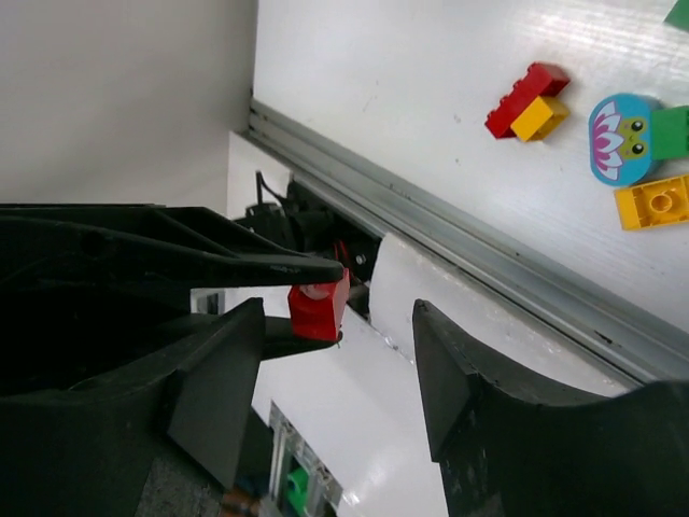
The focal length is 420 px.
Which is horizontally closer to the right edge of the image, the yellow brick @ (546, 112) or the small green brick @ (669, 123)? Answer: the small green brick
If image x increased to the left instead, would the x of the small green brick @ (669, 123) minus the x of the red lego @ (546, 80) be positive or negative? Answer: negative
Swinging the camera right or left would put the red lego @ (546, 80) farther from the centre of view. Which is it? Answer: left
